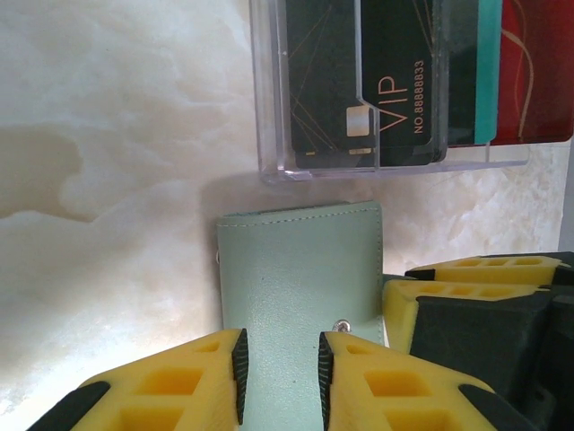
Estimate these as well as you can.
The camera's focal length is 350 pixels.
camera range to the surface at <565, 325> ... 9.9 centimeters
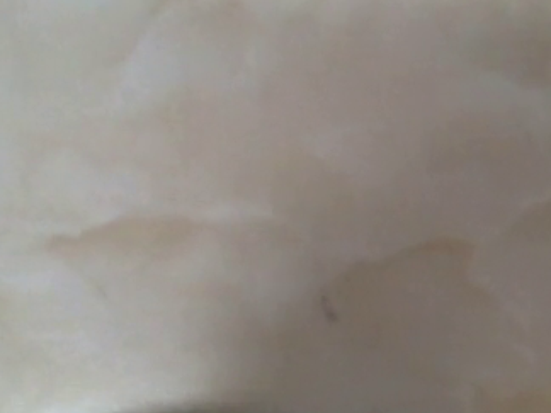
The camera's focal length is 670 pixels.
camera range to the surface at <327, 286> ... 9.1 centimeters
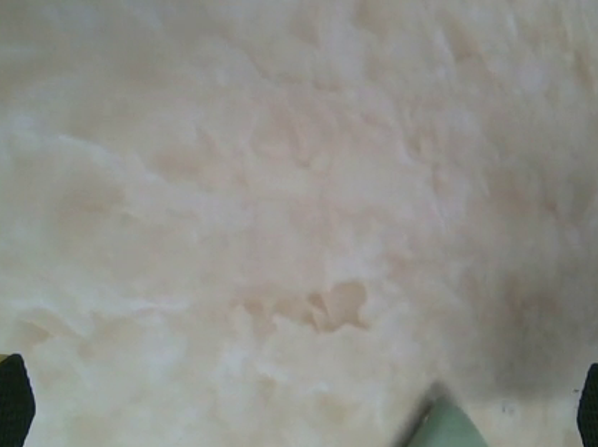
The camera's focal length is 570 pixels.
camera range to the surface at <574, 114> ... 45.2 centimeters
